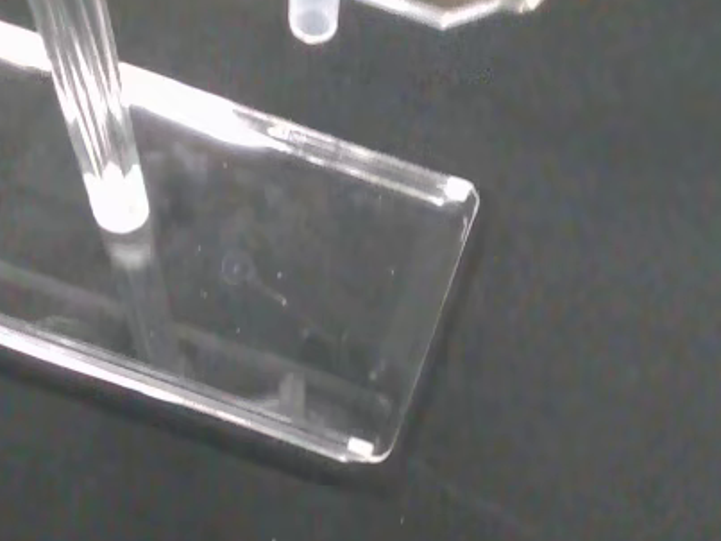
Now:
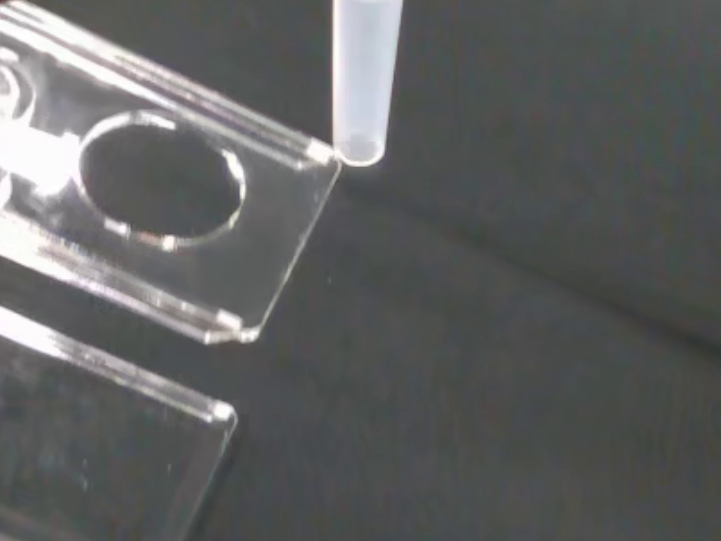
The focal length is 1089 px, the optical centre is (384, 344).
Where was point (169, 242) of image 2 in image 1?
out of view
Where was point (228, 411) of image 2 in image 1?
[465, 189]
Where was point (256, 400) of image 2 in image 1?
[501, 171]
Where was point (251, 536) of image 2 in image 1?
[513, 359]
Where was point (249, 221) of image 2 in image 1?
out of view
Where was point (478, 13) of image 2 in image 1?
out of view
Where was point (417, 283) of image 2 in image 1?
out of view
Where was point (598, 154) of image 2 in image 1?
out of view
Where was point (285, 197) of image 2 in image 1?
out of view
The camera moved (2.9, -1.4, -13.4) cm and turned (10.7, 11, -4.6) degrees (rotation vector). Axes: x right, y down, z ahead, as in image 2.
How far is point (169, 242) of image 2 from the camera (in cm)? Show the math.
Match in image 1: out of view, so can't triangulate
Depth by eye ≈ 29.2 cm
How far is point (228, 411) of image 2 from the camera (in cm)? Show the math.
Match in image 1: (465, 189)
Lens distortion: small
Corrected for the turn = (465, 189) rotated by (-10.7, -11, 4.6) degrees = (259, 392)
Parallax in x = 259 - 228 = 31 px
Pixels from centre = 259 - 384 = -125 px
Depth = (focal length × move right - pixels from centre × move ahead) / parallax = (1089 × 2.9 - (-125) × (-13.4)) / 31 = (3158.1 - 1675) / 31 = 1483.1 / 31 = 47.8 cm
